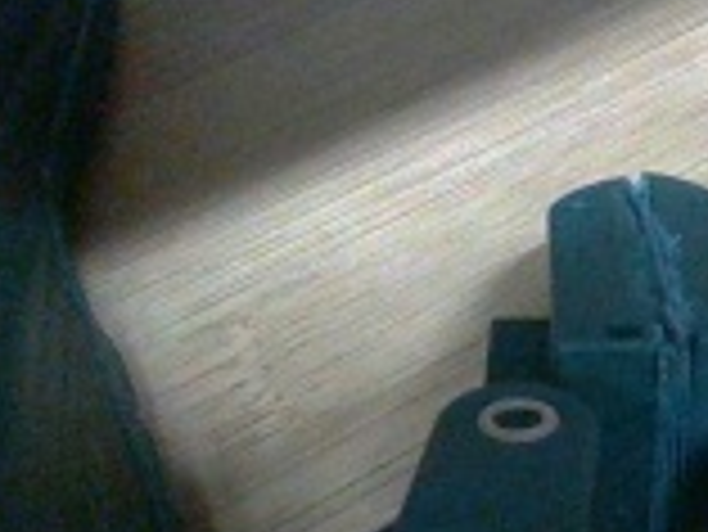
Taking depth into account, the spot at (642, 78) and the spot at (281, 259) are 55mm apart.
From the lens, the spot at (92, 448) is about 100mm away.
The spot at (593, 376) sits 76mm from the camera.
Of the spot at (642, 78) and the spot at (602, 367), the shallower in depth is the spot at (602, 367).
The spot at (606, 263) sits 85mm from the camera.
